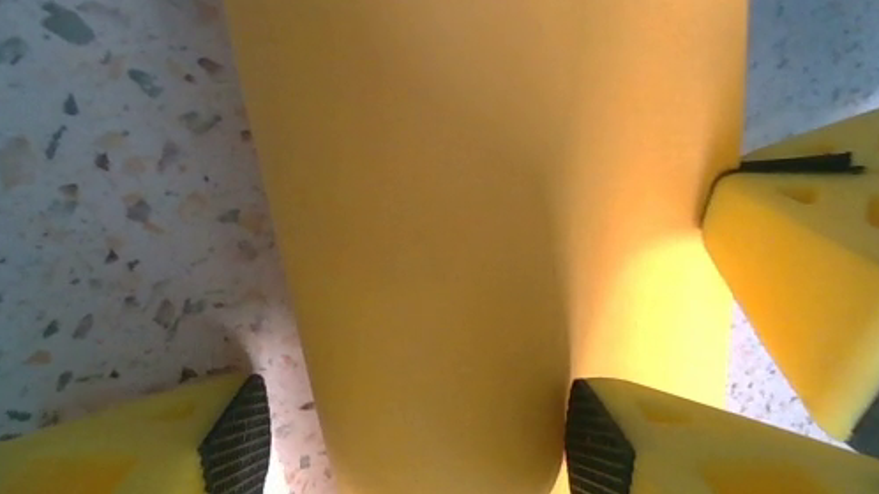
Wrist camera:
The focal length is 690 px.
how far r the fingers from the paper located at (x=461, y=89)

Around 4.4 cm, I'd say.

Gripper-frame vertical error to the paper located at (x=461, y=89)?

Move the gripper 4.3 cm up.

